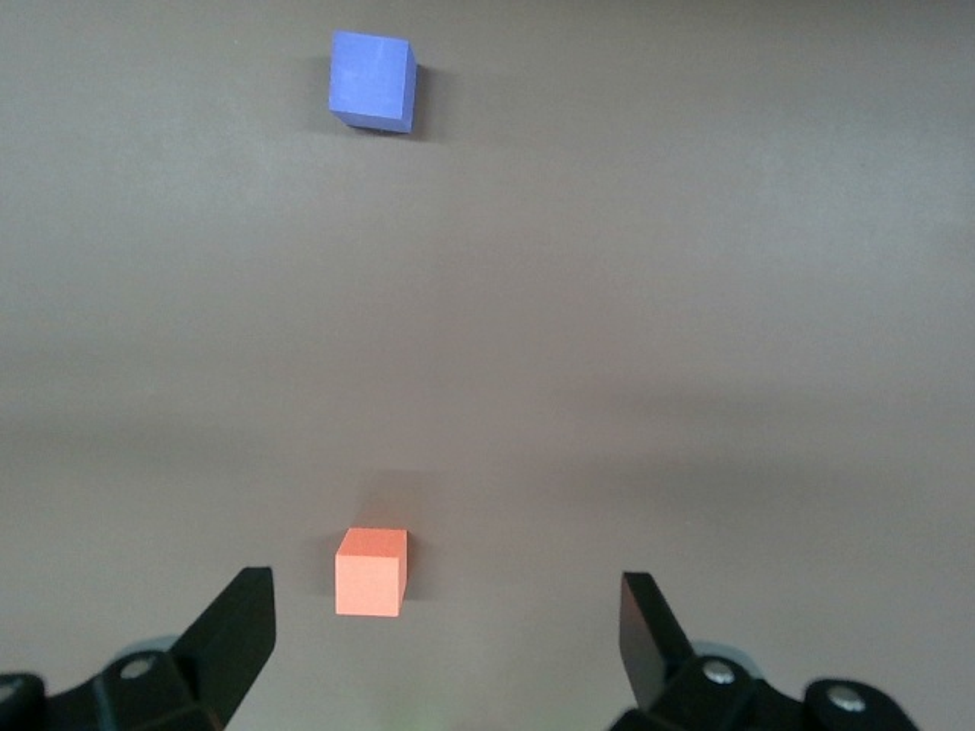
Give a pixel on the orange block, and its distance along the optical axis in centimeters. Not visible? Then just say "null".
<369, 573>, 56.0 cm
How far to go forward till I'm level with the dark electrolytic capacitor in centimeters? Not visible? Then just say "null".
null
